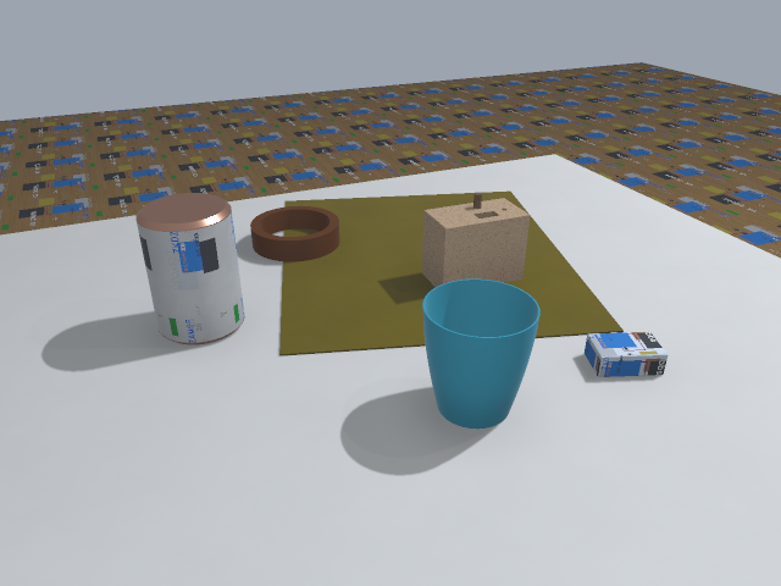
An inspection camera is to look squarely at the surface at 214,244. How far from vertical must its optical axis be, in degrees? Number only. 90
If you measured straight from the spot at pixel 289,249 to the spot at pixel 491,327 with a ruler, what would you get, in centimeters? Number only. 27.0
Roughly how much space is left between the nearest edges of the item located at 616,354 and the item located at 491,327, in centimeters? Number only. 7.4
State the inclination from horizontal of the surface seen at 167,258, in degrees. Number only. 90
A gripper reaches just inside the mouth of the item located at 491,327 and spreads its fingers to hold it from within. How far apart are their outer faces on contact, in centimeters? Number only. 7.6
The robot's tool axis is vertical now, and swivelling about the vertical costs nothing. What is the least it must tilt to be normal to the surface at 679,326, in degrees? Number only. 0
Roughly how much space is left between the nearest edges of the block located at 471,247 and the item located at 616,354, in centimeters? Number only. 13.0
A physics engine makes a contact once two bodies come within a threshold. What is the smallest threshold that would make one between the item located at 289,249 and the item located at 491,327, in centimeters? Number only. 24.1
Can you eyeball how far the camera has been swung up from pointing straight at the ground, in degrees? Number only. 61
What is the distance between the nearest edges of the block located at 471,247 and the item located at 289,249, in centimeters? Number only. 10.6
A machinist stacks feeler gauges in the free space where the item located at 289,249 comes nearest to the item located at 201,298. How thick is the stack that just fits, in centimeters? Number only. 9.4
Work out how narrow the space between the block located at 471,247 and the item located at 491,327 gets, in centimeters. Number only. 12.3
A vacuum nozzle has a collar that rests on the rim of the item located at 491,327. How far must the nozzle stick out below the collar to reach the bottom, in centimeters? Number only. 7.7
